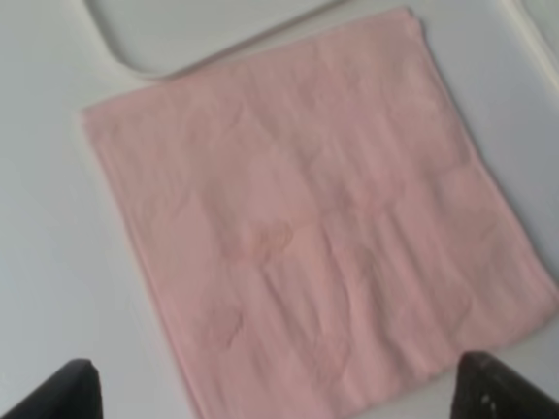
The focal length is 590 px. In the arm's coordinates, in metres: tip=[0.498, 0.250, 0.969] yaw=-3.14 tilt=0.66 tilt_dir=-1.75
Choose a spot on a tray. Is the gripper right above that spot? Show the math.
Tray: pixel (180, 30)
Spot straight below the gripper: (205, 381)
Error right in the picture ~ -0.020 m
Error up in the picture ~ 0.239 m
Picture right, in the arm's axes = (cos(yaw), sin(yaw)) = (cos(-3.14), sin(-3.14)) = (-1.000, -0.002)
Picture up, in the arm's axes = (-sin(yaw), cos(yaw)) = (0.002, -1.000)
Move = error right * picture right + error up * picture up = -0.020 * (-1.000, -0.002) + 0.239 * (0.002, -1.000) = (0.020, -0.239) m
Goal = tip + move = (0.498, 0.250) + (0.020, -0.239) = (0.518, 0.011) m
Length of the move = sqrt(0.020**2 + (-0.239)**2) = 0.240 m
Lined up (within 0.02 m)? 0.240 >= 0.02, so no
